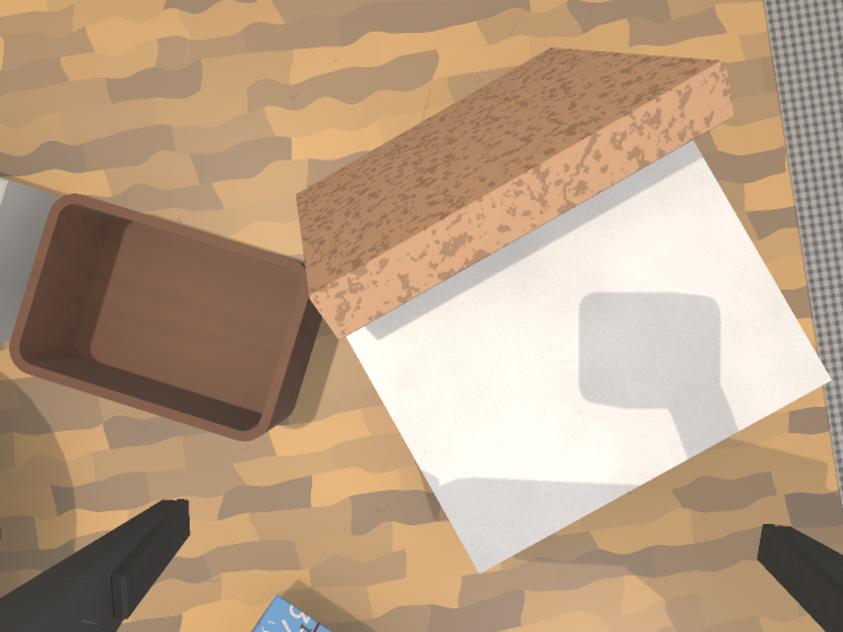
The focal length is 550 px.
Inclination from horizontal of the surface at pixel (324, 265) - 59°
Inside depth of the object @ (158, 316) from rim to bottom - 1.1 in
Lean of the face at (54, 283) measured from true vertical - 0°
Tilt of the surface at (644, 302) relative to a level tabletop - 0°
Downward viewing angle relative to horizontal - 88°
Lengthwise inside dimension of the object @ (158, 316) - 3.4 in
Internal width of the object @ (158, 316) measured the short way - 2.3 in
